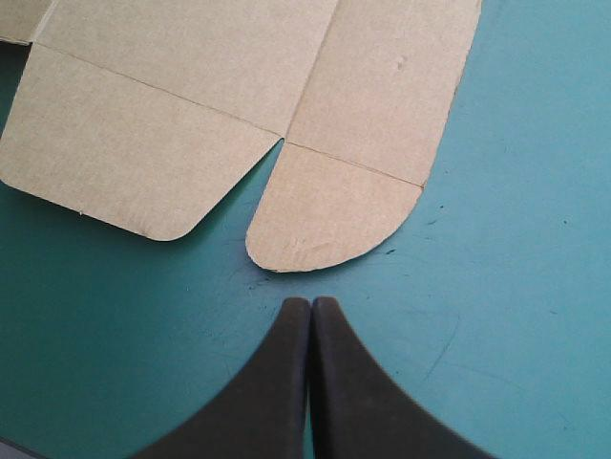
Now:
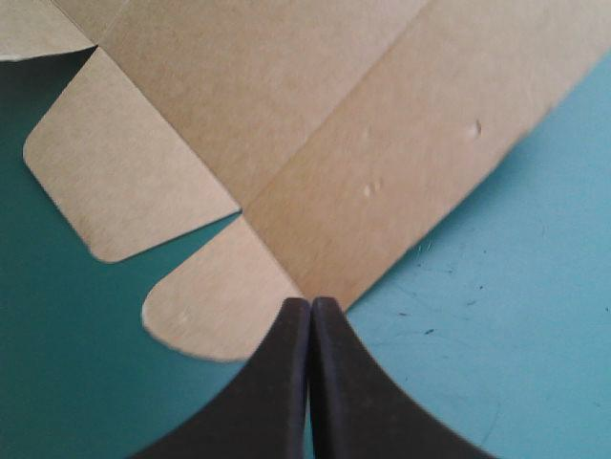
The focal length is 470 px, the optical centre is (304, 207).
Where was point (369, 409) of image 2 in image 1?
on the gripper
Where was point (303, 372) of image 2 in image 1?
on the gripper
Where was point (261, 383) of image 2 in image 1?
on the gripper
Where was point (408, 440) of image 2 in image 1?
on the gripper
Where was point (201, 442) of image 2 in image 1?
on the gripper
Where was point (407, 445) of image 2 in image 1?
on the gripper
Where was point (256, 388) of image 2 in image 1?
on the gripper
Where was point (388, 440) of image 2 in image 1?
on the gripper
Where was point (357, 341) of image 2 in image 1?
on the gripper
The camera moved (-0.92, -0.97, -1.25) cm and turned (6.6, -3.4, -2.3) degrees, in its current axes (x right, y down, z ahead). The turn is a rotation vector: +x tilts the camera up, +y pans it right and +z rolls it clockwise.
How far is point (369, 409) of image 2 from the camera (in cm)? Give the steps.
Match in image 1: it moves with the camera, so can't triangulate
Estimated depth ≈ 7.2 cm
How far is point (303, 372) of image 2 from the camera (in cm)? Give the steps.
Match in image 1: it moves with the camera, so can't triangulate
Estimated depth ≈ 8.7 cm
